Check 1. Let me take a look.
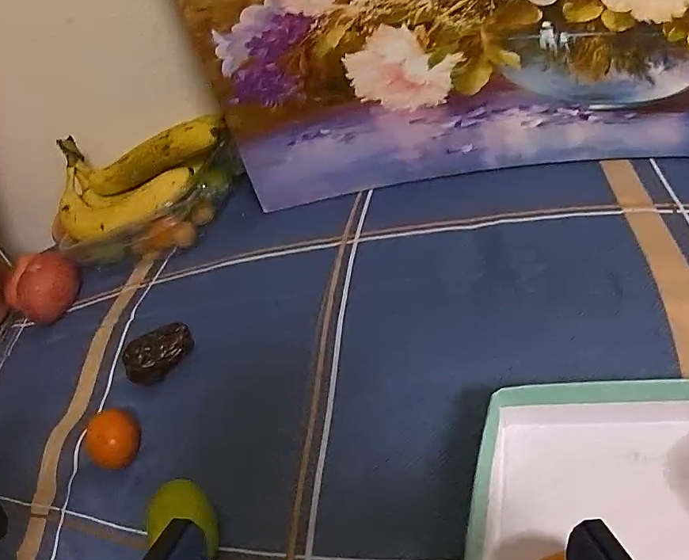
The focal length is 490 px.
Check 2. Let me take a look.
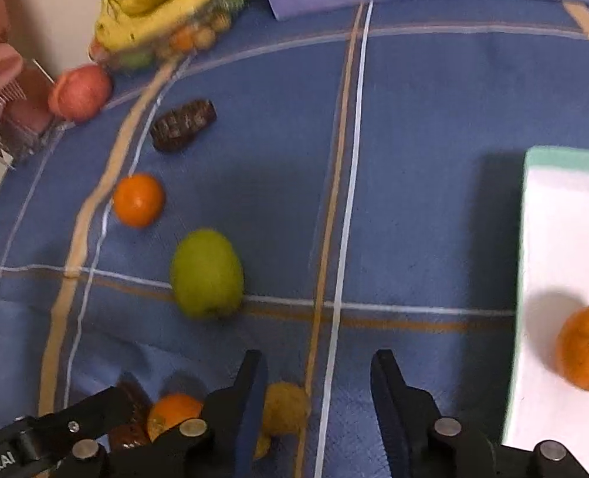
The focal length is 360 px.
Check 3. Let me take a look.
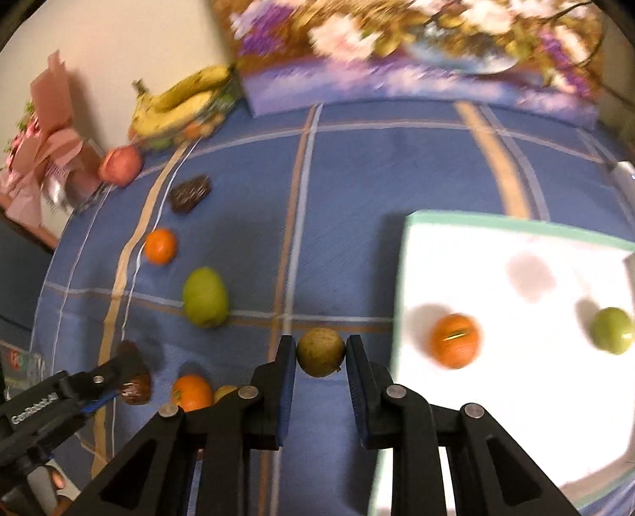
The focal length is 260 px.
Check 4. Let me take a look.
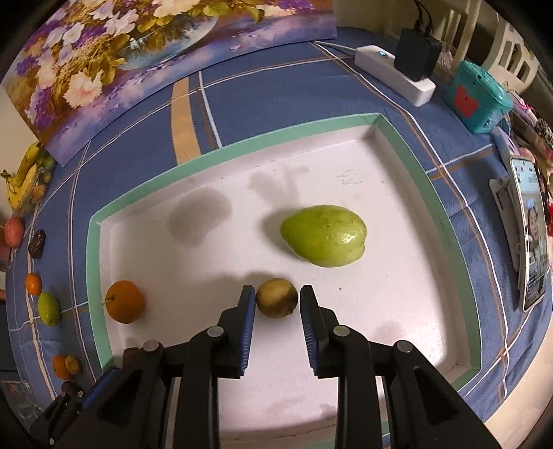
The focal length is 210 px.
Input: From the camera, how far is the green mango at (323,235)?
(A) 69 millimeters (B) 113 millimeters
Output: (B)
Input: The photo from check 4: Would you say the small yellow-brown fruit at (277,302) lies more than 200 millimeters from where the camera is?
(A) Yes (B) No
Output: (B)
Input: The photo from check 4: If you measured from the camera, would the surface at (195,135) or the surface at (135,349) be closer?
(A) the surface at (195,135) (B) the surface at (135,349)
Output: (B)
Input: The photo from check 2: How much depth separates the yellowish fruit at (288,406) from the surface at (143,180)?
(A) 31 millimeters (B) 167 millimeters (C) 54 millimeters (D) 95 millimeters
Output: (D)
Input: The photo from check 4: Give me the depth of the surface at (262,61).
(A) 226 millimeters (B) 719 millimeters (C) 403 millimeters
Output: (A)
